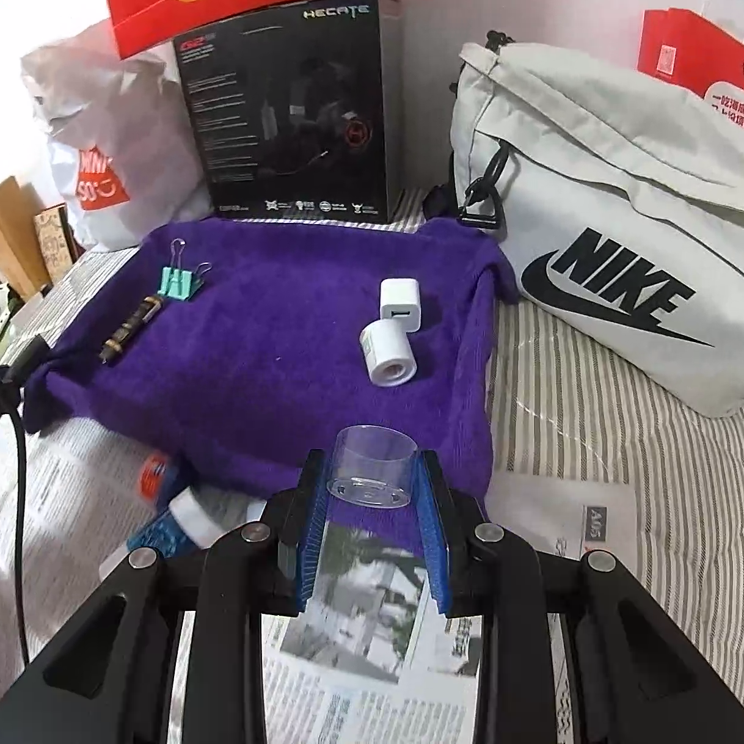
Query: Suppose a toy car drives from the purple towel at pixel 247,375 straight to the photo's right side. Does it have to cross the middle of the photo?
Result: yes
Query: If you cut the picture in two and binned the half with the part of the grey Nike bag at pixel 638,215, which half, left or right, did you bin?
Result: right
